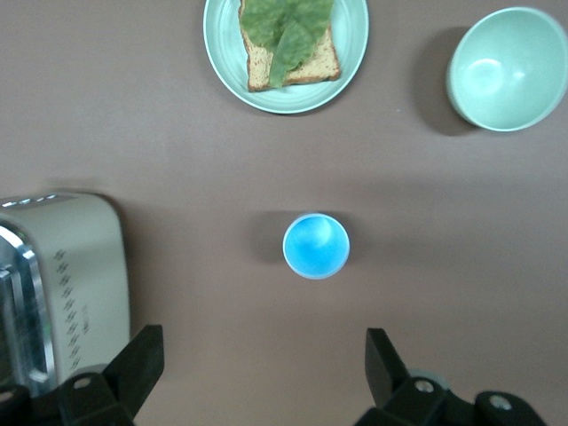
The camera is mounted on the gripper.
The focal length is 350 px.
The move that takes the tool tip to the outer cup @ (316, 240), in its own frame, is 5.1 cm right, 0.2 cm up and 31.5 cm forward.
